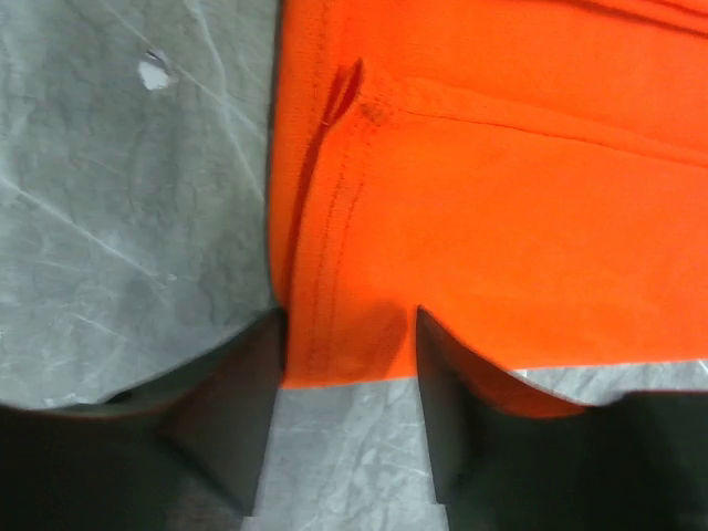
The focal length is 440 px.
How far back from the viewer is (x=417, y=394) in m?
0.188

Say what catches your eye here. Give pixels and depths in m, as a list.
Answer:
- orange cloth [498, 199]: 0.151 m

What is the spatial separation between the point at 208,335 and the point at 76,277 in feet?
0.141

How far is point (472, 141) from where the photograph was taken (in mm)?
137

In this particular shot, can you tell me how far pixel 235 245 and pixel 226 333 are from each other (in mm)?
33

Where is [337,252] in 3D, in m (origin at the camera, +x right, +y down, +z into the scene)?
(-0.008, -0.003, 0.139)

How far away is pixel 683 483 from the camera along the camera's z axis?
30 millimetres

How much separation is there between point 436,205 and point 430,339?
5.1 cm

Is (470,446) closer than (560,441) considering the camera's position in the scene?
No

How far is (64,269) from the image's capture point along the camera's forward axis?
0.406 feet

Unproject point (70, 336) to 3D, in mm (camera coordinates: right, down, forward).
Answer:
(-90, 23, 133)

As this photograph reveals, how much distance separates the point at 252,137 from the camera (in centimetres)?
12.3

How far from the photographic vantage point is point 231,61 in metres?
0.113

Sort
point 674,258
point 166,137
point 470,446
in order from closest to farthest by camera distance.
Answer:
1. point 470,446
2. point 166,137
3. point 674,258

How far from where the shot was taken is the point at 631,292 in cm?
19.3

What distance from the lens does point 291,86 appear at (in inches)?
4.56

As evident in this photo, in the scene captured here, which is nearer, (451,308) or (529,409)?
(529,409)

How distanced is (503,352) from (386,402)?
5.4cm
